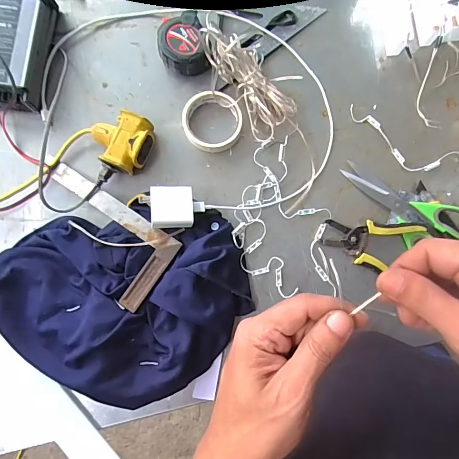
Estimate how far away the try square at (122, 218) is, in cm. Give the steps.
Edges: (52, 173), (174, 257)
Actual size ≈ 21.1 cm
Size in the image = √((174 − 52)² + (257 − 173)²) = 148 px
Focal length ≈ 360 px
Distance from the camera = focal length × actual size / size in the image = 360 × 21.1 / 148 = 51.3 cm
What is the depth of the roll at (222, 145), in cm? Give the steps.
Edges: (211, 90), (211, 153)
Actual size ≈ 9.6 cm
Size in the image = 153 − 90 = 63 px
Distance from the camera = focal length × actual size / size in the image = 360 × 9.6 / 63 = 54.9 cm
